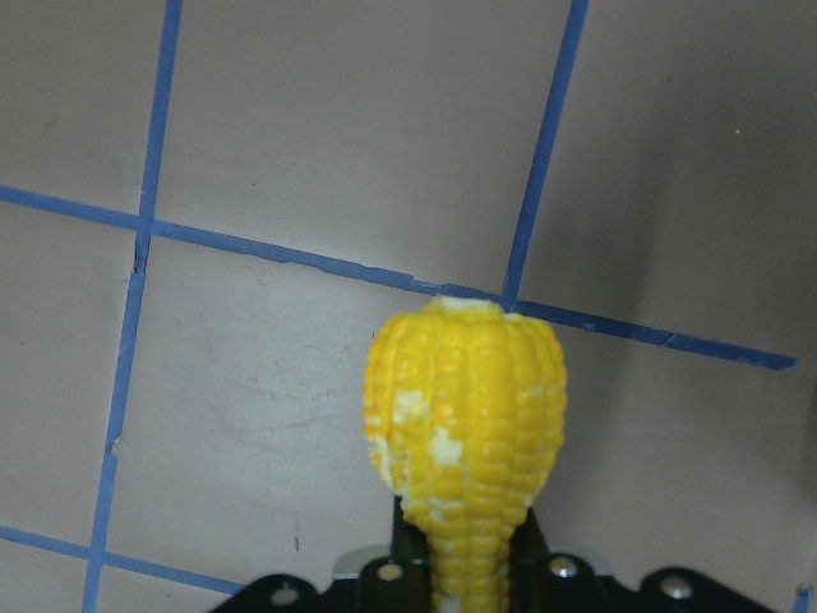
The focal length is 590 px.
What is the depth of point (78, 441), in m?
0.404
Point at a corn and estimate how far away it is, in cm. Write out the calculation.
Location: (464, 382)
Edges: (370, 455), (554, 455)
Size in pixels = 554 - 370 = 184 px
True size ≈ 4.1 cm
Depth = focal length × true size / size in pixels = 590 × 4.1 / 184 = 13.1 cm
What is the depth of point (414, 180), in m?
0.366
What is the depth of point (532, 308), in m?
0.374
